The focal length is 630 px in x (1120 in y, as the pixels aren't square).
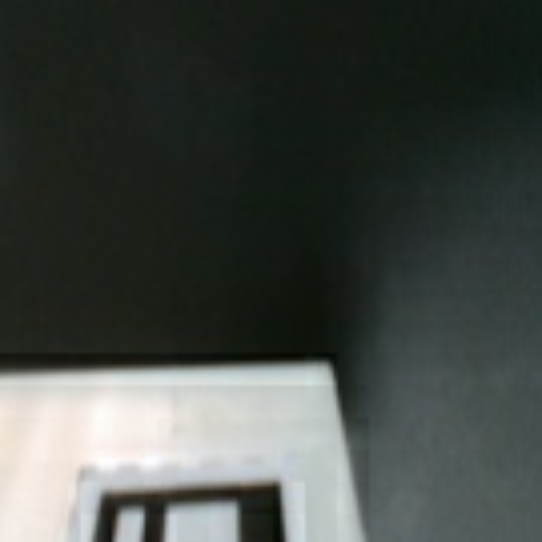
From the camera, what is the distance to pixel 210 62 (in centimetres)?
8.8

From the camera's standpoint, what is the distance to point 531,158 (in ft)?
0.30

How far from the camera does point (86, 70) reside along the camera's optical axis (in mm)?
88

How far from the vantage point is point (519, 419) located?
0.10 meters

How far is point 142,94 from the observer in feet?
0.29

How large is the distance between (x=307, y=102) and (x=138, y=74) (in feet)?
0.08

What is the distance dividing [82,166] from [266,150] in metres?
0.03

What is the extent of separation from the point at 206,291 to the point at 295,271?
0.044 ft

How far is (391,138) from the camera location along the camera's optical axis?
9.1 centimetres

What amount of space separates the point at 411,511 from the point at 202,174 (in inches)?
1.79

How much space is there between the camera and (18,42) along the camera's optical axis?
0.284 ft

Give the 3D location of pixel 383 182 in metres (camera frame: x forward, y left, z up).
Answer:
(0.092, -0.016, 0.007)

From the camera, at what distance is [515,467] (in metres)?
0.10

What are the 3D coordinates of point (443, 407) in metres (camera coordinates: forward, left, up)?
(0.099, -0.027, -0.012)

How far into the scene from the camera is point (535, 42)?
8.9 cm

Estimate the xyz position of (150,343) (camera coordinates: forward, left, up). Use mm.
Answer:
(96, 18, -6)

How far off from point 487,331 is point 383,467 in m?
0.02
